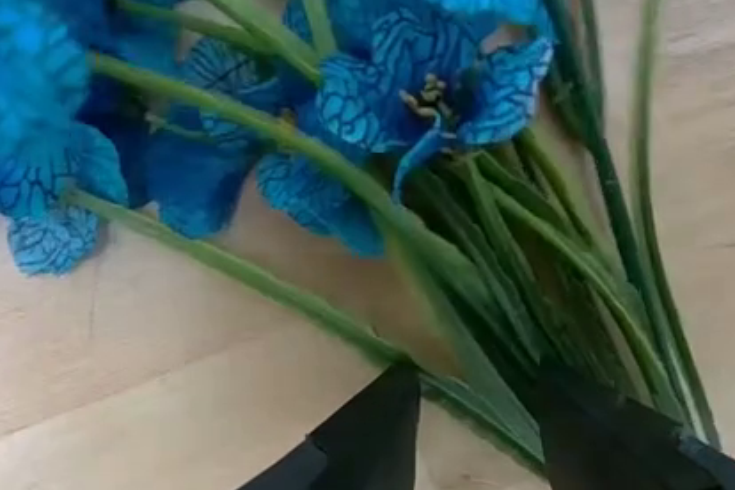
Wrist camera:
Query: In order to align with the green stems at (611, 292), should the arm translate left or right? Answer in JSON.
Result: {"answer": "right"}
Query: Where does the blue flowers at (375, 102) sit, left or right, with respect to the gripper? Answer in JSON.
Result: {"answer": "left"}
